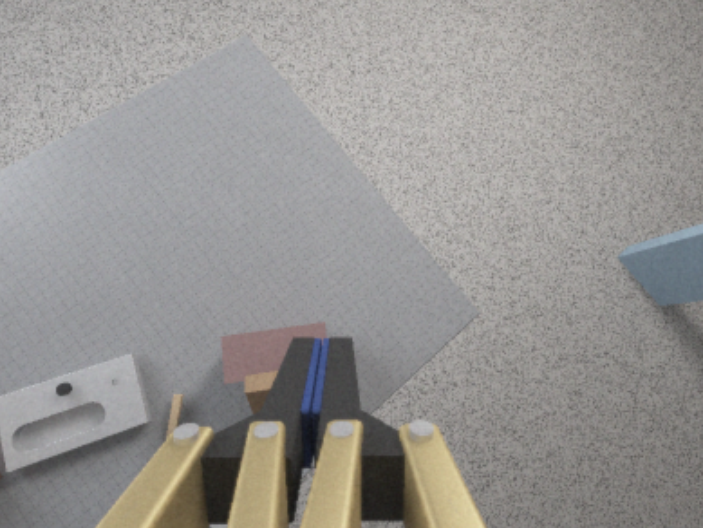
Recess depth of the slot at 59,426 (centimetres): 1.2
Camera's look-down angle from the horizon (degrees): 76
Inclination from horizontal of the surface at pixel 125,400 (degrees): 0
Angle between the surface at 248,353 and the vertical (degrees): 90
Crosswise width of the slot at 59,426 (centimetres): 2.8
